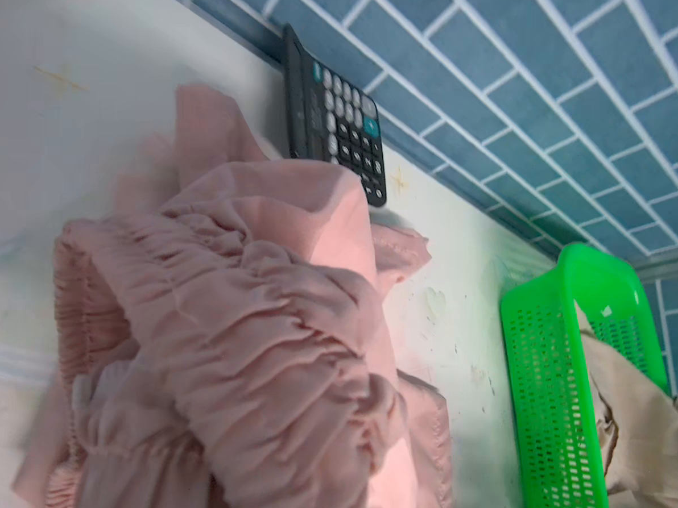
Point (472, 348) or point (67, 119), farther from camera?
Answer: point (472, 348)
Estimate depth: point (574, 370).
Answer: approx. 41.8 cm
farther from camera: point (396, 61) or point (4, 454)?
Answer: point (396, 61)
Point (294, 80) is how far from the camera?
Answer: approx. 35.2 cm
